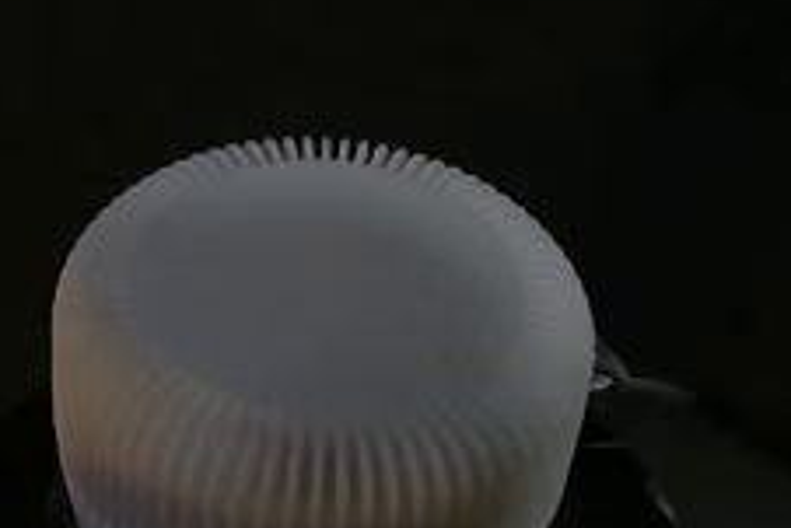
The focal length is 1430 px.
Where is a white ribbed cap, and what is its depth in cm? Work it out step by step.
Position in the image: (320, 340)
Opposite edges: (54, 402), (582, 402)
Size in the image = 582 - 54 = 528 px
Real size ~ 2.7 cm
Depth = focal length * real size / size in the image = 1430 * 2.7 / 528 = 7.3 cm
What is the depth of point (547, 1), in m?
0.562
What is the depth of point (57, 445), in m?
0.082
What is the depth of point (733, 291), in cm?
57.5
